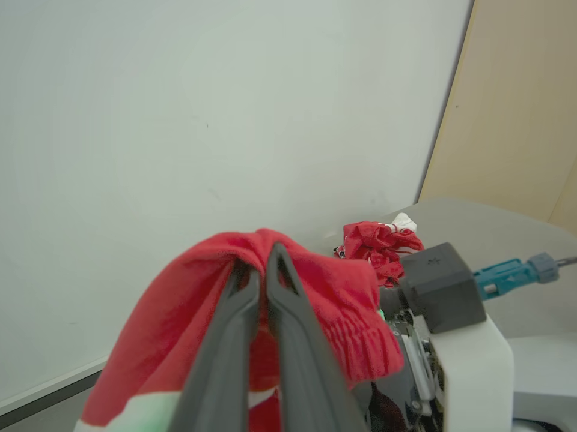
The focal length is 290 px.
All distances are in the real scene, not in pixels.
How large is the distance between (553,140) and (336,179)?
0.890 metres

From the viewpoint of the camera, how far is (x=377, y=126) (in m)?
1.225

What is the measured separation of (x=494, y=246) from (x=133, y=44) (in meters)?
0.908

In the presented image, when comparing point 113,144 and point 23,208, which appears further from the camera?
point 113,144

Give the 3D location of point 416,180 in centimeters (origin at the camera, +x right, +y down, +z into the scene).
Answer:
(71.0, -19.5, 172.5)

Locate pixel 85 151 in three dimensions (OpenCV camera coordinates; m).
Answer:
(-0.369, -0.119, 0.497)

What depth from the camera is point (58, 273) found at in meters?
0.512

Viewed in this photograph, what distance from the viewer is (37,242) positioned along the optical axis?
1.551ft

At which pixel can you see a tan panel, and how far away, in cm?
(543, 107), 123.1 cm

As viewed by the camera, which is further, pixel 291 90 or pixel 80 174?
pixel 291 90

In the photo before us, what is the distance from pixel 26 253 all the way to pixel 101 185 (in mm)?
179

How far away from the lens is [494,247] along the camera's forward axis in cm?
74.8

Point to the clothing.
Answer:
(206, 300)

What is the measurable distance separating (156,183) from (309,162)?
20.62 inches

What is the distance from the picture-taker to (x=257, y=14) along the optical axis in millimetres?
680

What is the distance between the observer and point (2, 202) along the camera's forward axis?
421mm

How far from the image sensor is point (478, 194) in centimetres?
145.6

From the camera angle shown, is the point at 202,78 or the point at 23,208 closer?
the point at 23,208

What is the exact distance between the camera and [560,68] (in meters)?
1.165
